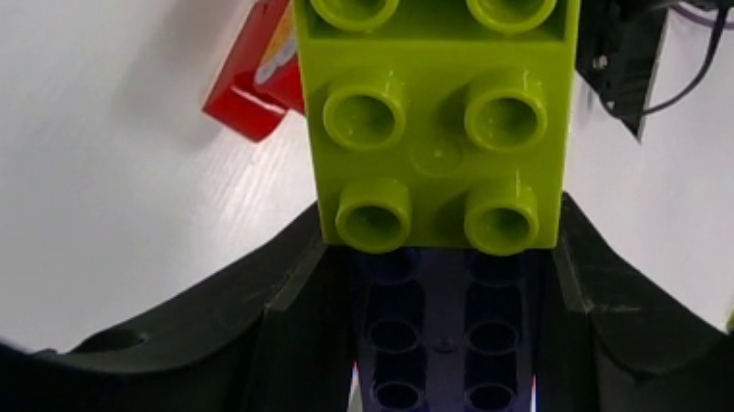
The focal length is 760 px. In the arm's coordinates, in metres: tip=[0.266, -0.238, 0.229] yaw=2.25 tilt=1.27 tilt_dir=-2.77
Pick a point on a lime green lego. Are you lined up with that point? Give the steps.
Lime green lego: at (438, 0)
Where the gripper would land if lowered straight down: (80, 260)
Gap right in the image: about -0.043 m (as if seen from straight overhead; perspective puts the point's pixel right of the landing spot)
Gap up in the image: about 0.015 m
Image right, in the arm's axes = (cos(yaw), sin(yaw)) = (cos(2.25), sin(2.25)) = (-0.628, 0.778)
Image up, in the arm's axes = (-sin(yaw), cos(yaw)) = (-0.778, -0.628)
Move = gap right * image right + gap up * image up = -0.043 * (-0.628, 0.778) + 0.015 * (-0.778, -0.628) = (0.015, -0.043) m
Target = tip + move = (0.266, -0.238) + (0.015, -0.043) = (0.281, -0.281) m
Length of the move = sqrt(0.015^2 + (-0.043)^2) = 0.046 m
Lined up (within 0.02 m)? 0.046 >= 0.02, so no
